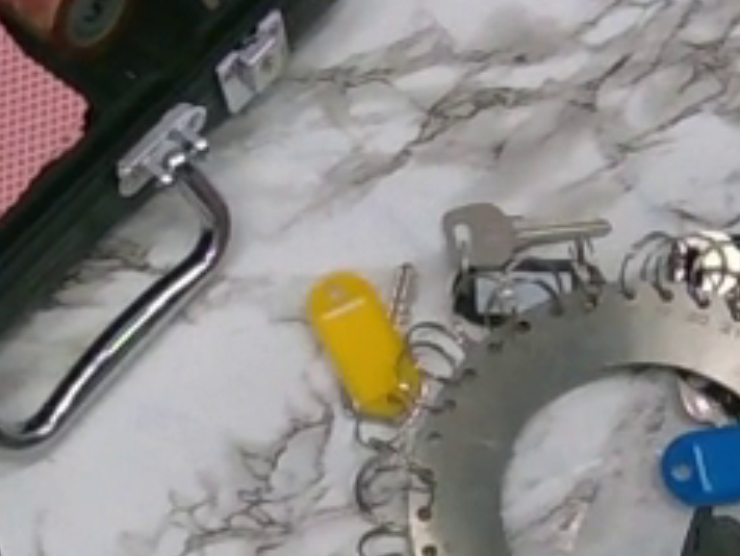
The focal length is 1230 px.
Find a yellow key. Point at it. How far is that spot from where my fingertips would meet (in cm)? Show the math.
Where the fingertips would meet: at (336, 547), depth ≈ 14.9 cm
Yellow key: at (363, 345), depth ≈ 37.2 cm
Ahead = object depth - fingertip depth = 37.2 - 14.9 = 22.3 cm
Right of the fingertips ≈ -0.1 cm
Down from the fingertips ≈ -3.3 cm
Straight-line distance = sqrt(ahead^2 + right^2 + down^2) = sqrt(22.3^2 + (-0.1)^2 + (-3.3)^2) = 22.5 cm
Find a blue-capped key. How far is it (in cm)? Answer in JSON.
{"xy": [725, 463], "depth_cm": 35.9}
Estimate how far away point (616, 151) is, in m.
0.401
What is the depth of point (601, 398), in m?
0.373
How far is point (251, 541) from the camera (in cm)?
35.9
